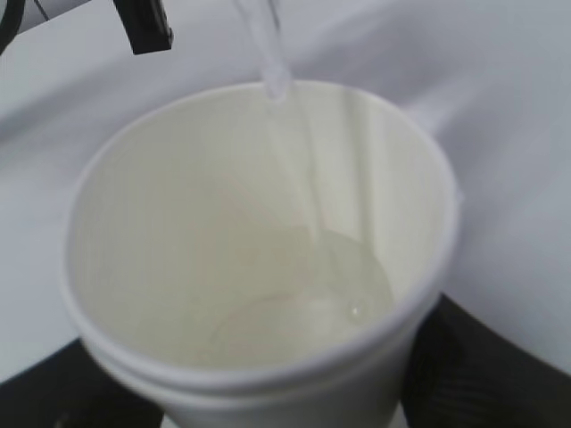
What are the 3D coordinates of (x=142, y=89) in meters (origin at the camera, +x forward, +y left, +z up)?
(0.376, 0.124, 0.093)

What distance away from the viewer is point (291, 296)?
0.532 ft

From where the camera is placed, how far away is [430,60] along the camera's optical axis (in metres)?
0.288

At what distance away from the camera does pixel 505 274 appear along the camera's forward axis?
0.168m

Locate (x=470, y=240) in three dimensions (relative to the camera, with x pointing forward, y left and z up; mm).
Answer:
(183, -76, -18)

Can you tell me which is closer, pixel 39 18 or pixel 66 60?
pixel 66 60

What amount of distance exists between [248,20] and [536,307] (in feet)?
1.140

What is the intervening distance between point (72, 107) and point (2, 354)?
0.797ft

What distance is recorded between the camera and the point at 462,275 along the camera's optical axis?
173 millimetres

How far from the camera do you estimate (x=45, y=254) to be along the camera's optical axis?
0.251 metres

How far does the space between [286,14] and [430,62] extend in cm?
17.3

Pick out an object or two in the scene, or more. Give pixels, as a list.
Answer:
- cup (259, 268)

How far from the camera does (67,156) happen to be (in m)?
0.327

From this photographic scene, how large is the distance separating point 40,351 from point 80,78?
30.8 cm

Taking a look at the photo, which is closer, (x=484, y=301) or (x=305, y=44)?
(x=484, y=301)

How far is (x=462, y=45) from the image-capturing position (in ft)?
0.956

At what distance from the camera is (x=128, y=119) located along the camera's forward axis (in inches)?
13.50

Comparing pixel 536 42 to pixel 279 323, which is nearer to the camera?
pixel 279 323
